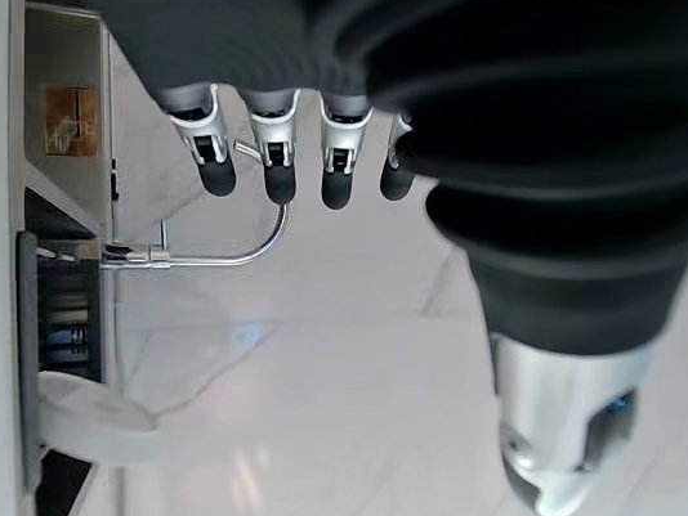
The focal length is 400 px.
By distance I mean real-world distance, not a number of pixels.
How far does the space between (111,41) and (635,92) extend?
0.868 m

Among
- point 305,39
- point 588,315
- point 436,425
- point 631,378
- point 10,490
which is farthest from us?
point 436,425

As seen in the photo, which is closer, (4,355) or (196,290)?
(4,355)

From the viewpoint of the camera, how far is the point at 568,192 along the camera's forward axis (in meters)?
0.055

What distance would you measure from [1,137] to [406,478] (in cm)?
91.4

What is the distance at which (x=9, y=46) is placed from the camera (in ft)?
0.773

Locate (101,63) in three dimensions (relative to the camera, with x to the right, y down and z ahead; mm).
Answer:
(-386, -308, 664)

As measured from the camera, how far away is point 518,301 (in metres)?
0.075

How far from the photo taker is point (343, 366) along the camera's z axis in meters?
0.851

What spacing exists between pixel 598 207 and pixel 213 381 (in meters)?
0.807

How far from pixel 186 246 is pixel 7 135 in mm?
555

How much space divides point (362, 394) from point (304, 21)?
33.24 inches

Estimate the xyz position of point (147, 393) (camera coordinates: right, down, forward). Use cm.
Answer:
(-36.1, 25.0, 73.0)

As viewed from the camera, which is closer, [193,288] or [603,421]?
[603,421]

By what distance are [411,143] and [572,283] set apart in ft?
0.117

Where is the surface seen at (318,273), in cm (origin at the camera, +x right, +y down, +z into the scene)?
(-5.3, 3.3, 84.9)

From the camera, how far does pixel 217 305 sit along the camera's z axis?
78.2cm

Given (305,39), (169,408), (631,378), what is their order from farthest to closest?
(169,408)
(631,378)
(305,39)

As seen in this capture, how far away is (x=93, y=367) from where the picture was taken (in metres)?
0.555

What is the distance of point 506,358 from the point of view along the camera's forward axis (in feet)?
0.431

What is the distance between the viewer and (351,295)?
86.7cm

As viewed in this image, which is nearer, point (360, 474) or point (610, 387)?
point (610, 387)

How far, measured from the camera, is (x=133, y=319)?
2.405 feet
